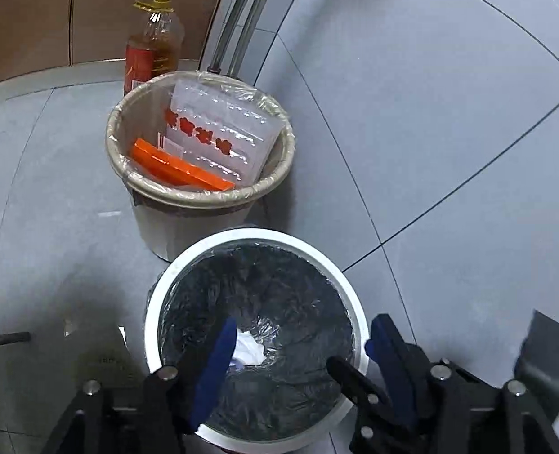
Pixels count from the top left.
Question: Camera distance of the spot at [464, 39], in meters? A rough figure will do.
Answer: 0.19

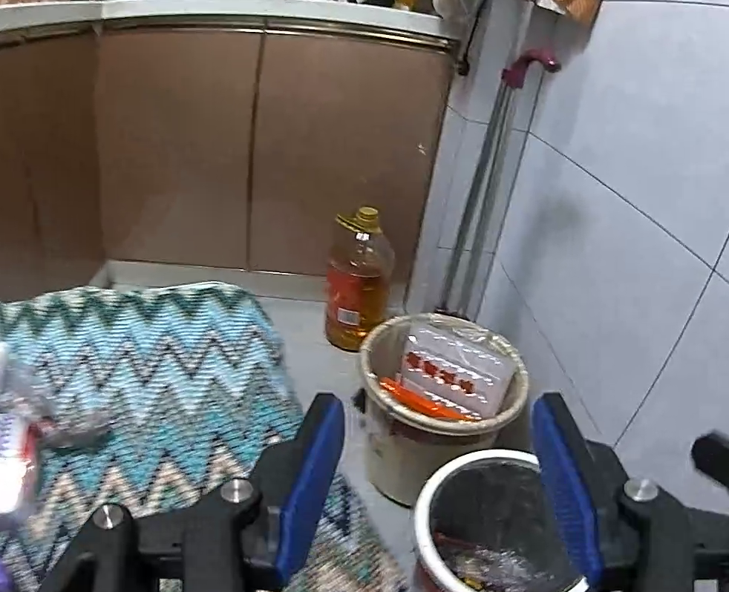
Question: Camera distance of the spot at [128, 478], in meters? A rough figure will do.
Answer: 0.27

